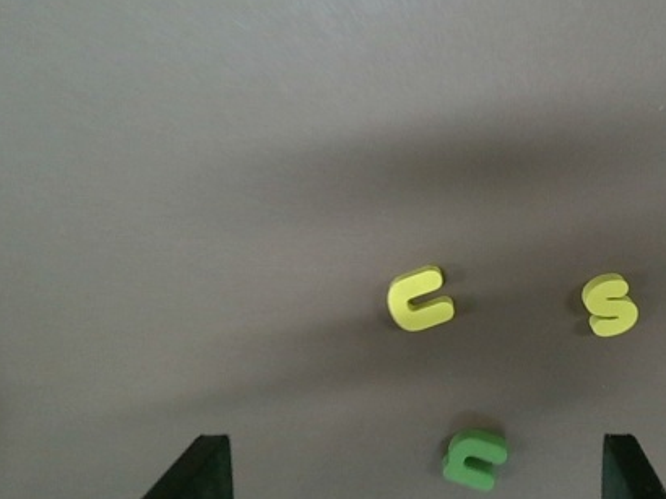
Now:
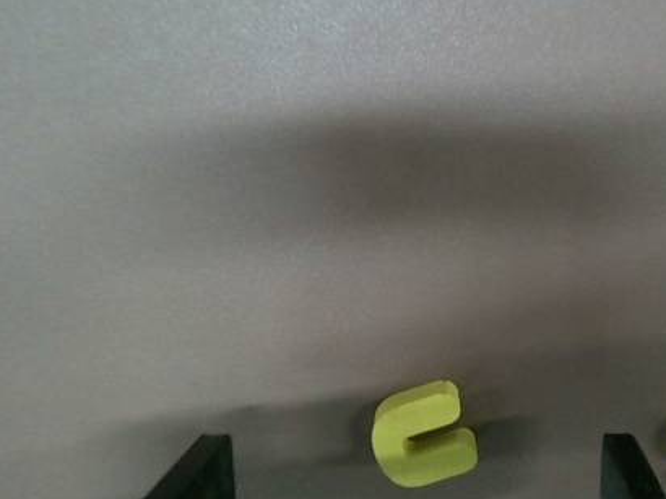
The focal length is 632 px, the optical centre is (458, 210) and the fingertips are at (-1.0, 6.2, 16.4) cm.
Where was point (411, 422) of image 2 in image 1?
[412, 289]
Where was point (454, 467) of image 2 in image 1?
[440, 318]
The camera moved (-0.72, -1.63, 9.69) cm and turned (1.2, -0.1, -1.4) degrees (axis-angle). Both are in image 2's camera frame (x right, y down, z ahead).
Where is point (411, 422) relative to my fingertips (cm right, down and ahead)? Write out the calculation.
In image 1: (412, 289)
Lens distortion: small
With the camera's turn undone = (412, 289) rotated by (-1.2, 0.1, 1.4) degrees = (411, 301)
Parallax in y = 301 - 422 = -121 px
Pixels from centre = 301 - 210 = 91 px
Depth = (focal length · move down - pixels from centre · move ahead) / parallax = (632 · (-1.63) - 91 · 9.69) / (-121) = (-1030.16 - 881.79) / (-121) = -1911.95 / (-121) = 15.8 cm
Right of the camera = (x - centre x) · depth / focal length = (411 - 458) · 15.8 / 632 = -1.2 cm
Down from the camera = (y - centre y) · depth / focal length = (422 - 210) · 15.8 / 632 = 5.3 cm
Offset = (right, down, depth) - fingertips = (-1.2, 5.3, 15.8) - (-1.0, 6.2, 16.4) = (-0.2, -0.9, -0.6) cm
Between the fingers? yes
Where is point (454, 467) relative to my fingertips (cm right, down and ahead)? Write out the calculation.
In image 1: (440, 318)
Lens distortion: small
With the camera's turn undone = (440, 318) rotated by (-1.2, 0.1, 1.4) degrees = (438, 331)
Parallax in y = 331 - 467 = -136 px
Pixels from centre = 331 - 210 = 121 px
Depth = (focal length · move down - pixels from centre · move ahead) / parallax = (632 · (-1.63) - 121 · 9.69) / (-136) = (-1030.16 - 1172.49) / (-136) = -2202.65 / (-136) = 16.2 cm
Right of the camera = (x - centre x) · depth / focal length = (454 - 458) · 16.2 / 632 = -0.1 cm
Down from the camera = (y - centre y) · depth / focal length = (467 - 210) · 16.2 / 632 = 6.6 cm
Offset = (right, down, depth) - fingertips = (-0.1, 6.6, 16.2) - (-1.0, 6.2, 16.4) = (0.9, 0.4, -0.2) cm
Between the fingers? yes
